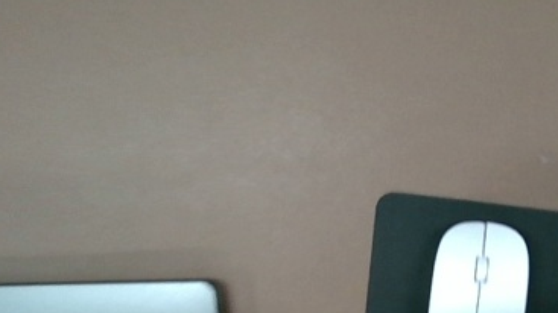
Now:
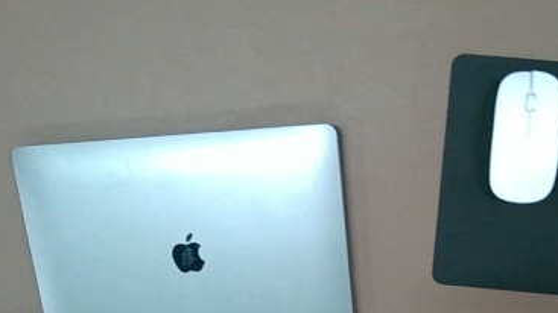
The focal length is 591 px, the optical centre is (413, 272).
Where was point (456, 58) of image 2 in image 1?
[383, 198]
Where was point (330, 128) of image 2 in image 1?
[208, 287]
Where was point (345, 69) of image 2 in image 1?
[230, 207]
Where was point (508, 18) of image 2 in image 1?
[456, 147]
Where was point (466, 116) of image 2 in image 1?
[395, 276]
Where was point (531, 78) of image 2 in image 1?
[484, 234]
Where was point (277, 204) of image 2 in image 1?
out of view
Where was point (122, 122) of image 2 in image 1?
out of view
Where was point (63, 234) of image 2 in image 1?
out of view
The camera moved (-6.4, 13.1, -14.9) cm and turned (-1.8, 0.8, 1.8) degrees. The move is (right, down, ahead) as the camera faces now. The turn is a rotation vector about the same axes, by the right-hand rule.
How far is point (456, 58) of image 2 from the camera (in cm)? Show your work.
Match in image 1: (383, 198)
Lens distortion: small
Without the rotation = (383, 198) rotated by (1.8, -0.8, -1.8) degrees = (372, 180)
Parallax in y = 180 - 58 = 122 px
Pixels from centre = 180 - 272 = -92 px
Depth = (focal length · move down - pixels from centre · move ahead) / parallax = (591 · 13.1 - (-92) · (-14.9)) / 122 = (7742.1 - 1370.8) / 122 = 6371.3 / 122 = 52.2 cm
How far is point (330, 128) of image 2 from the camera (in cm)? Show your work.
Match in image 1: (208, 287)
Lens distortion: small
Without the rotation = (208, 287) rotated by (1.8, -0.8, -1.8) degrees = (199, 275)
Parallax in y = 275 - 128 = 147 px
Pixels from centre = 275 - 272 = 3 px
Depth = (focal length · move down - pixels from centre · move ahead) / parallax = (591 · 13.1 - 3 · (-14.9)) / 147 = (7742.1 - (-44.7)) / 147 = 7786.8 / 147 = 53.0 cm
